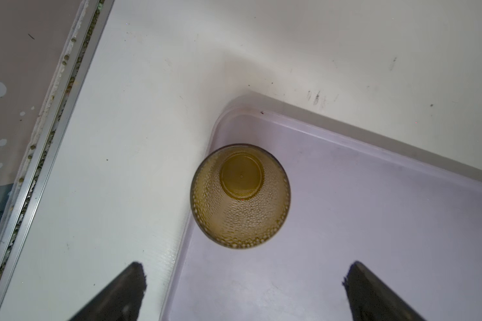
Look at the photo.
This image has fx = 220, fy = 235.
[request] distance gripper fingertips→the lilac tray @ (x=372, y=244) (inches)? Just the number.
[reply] 8.4
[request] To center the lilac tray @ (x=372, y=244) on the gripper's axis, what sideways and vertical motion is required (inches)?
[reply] right: 5.7, down: 4.4
